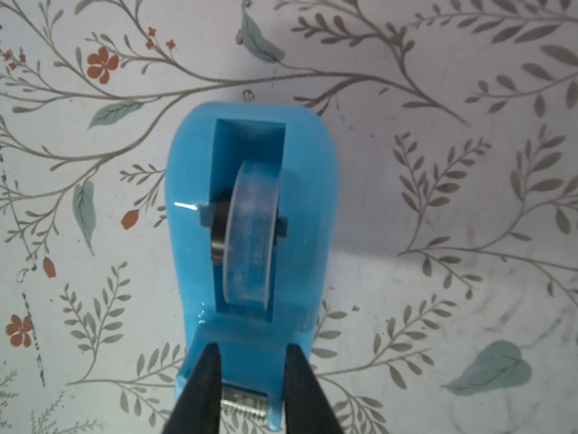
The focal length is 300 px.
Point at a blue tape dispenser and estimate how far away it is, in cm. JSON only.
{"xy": [250, 189], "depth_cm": 8.5}
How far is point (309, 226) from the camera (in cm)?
8.9
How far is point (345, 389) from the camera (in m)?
0.13
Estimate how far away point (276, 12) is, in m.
0.13
